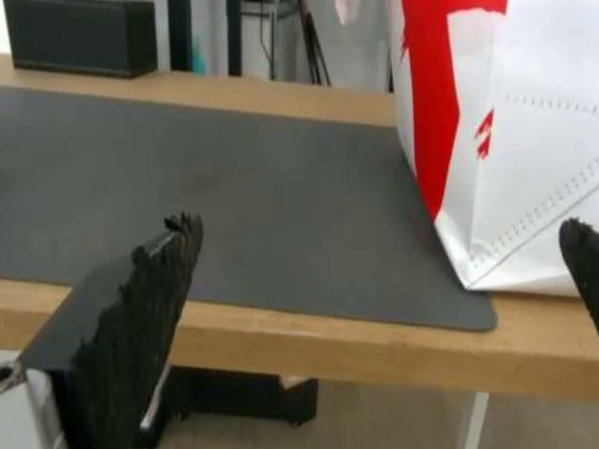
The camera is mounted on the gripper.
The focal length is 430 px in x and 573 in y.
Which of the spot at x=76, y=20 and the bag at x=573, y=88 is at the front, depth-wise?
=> bag at x=573, y=88
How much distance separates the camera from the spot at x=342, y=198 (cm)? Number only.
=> 40.8
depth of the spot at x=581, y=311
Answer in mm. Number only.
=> 267
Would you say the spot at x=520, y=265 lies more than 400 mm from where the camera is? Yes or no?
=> No
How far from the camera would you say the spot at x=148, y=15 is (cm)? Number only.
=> 82.9
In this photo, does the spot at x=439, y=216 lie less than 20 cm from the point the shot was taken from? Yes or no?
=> No
